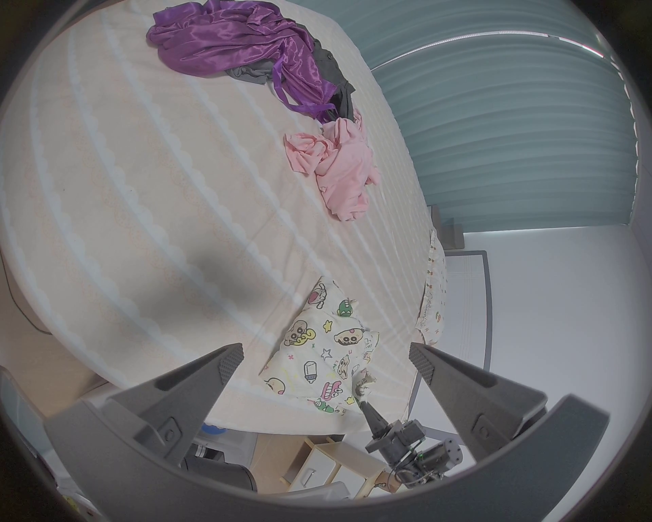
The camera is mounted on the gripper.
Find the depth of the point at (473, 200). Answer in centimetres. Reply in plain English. Around 128.4 centimetres.
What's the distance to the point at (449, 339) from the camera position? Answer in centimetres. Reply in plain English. 102.1 centimetres.
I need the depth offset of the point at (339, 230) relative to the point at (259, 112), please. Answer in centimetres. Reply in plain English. The gap is 14.6 centimetres.
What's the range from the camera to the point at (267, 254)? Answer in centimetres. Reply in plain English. Approximately 25.4 centimetres.
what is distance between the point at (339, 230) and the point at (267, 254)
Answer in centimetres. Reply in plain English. They're about 18.4 centimetres apart.
